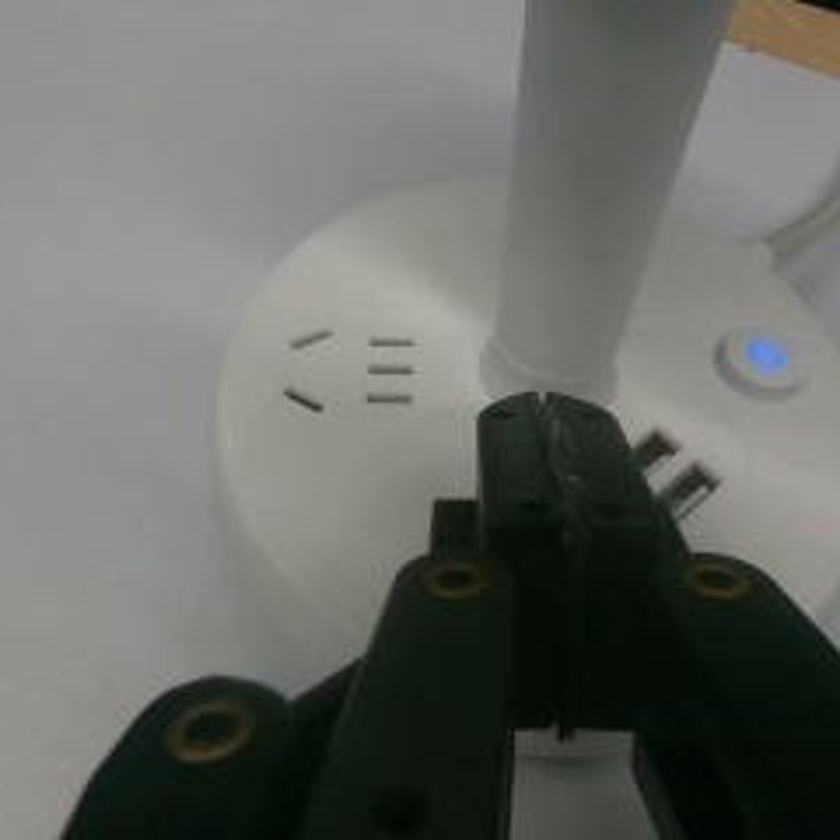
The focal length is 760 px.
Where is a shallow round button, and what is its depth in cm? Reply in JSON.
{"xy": [761, 362], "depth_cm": 13.6}
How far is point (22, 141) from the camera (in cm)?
21.0
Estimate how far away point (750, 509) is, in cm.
12.1
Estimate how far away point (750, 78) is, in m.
0.255
